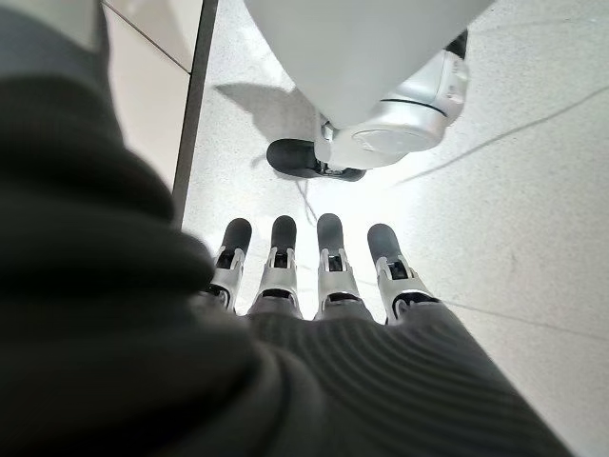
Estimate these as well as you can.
- depth to the surface at (229, 243): 12.3 centimeters.
- the surface at (474, 57) distance from viewpoint: 45.6 centimeters.
- camera-to-surface at (198, 161) distance: 49.2 centimeters.
- spatial distance the surface at (198, 161) to the surface at (474, 57): 48.8 centimeters.
